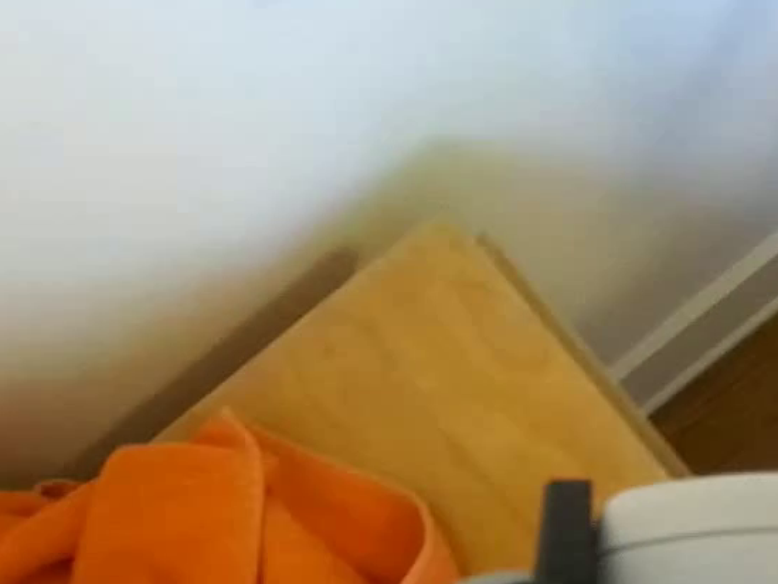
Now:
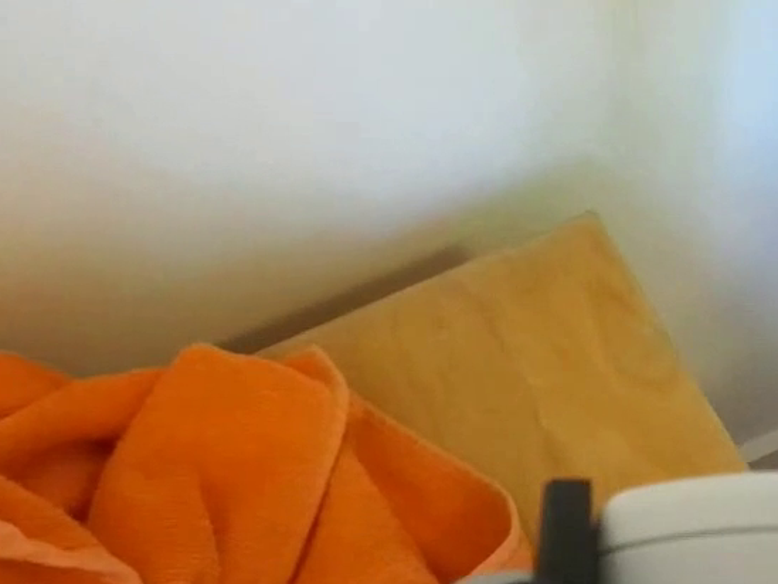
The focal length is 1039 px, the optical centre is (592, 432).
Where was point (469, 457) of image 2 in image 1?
[384, 468]
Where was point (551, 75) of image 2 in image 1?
[369, 88]
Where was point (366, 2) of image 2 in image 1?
[165, 99]
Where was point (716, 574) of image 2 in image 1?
moved
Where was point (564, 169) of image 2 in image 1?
[415, 153]
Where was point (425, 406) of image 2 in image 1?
[336, 429]
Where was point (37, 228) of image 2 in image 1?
out of view
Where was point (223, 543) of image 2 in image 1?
out of view
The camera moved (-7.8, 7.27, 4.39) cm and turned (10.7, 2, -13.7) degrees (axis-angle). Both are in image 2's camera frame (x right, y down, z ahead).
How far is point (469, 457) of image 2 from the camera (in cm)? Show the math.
Match in image 1: (384, 468)
Lens distortion: small
With the camera's turn undone = (384, 468) rotated by (-10.7, -2, 13.7) degrees = (316, 608)
Shift in x = 316 − 469 = -153 px
Pixels from centre = 316 − 592 = -276 px
Depth = (focal length × move right − pixels from centre × move ahead) ÷ shift = (1039 × (-7.8) − (-276) × 4.39) ÷ (-153) = (-8104.2 − (-1211.64)) ÷ (-153) = -6892.56 ÷ (-153) = 45.0 cm
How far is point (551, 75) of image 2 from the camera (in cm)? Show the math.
Match in image 1: (369, 88)
Lens distortion: small
With the camera's turn undone = (369, 88) rotated by (-10.7, -2, 13.7) degrees = (404, 245)
Shift in y = 245 − 75 = 170 px
Pixels from centre = 245 − 432 = -187 px
Depth = (focal length × move down − pixels from centre × move ahead) ÷ shift = (1039 × 7.27 − (-187) × 4.39) ÷ 170 = (7553.53 − (-820.93)) ÷ 170 = 8374.46 ÷ 170 = 49.3 cm
